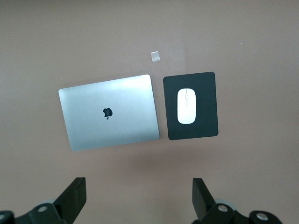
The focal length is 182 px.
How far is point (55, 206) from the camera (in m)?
0.115
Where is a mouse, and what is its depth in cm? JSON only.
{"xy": [187, 106], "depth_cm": 58.0}
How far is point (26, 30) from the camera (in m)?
0.573
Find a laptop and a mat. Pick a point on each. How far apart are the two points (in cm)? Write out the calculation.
Laptop: pixel (109, 112), depth: about 58.2 cm
Mat: pixel (207, 125), depth: about 58.6 cm
Difference in the image plane: about 32.1 cm
Depth difference = 58.6 - 58.2 = 0.4 cm
Distance = sqrt(difference in the image plane^2 + depth difference^2) = sqrt(32.1^2 + 0.4^2) = 32.1 cm
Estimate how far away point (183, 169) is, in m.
0.609
